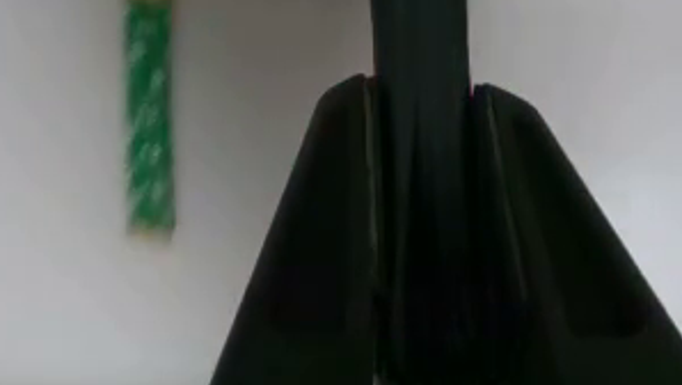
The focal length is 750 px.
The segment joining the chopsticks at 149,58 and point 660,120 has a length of 168 millimetres.
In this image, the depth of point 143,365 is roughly 256 millimetres.
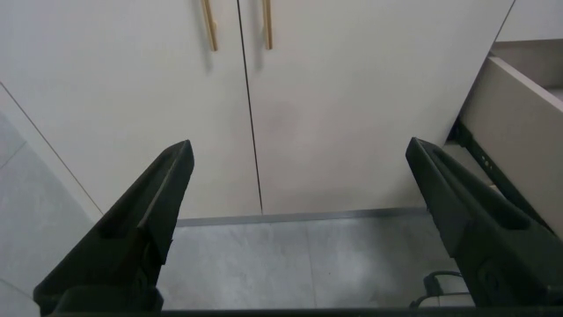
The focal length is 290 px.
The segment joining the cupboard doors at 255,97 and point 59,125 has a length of 357 millimetres.
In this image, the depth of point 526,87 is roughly 417 millimetres.
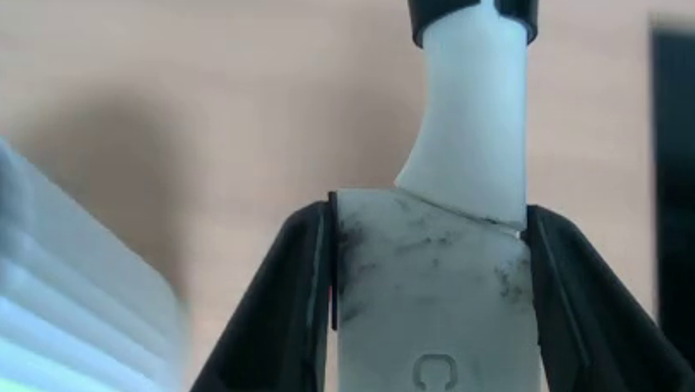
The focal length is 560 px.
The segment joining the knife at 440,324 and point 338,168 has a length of 364 millimetres.
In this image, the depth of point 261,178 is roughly 495 millimetres.
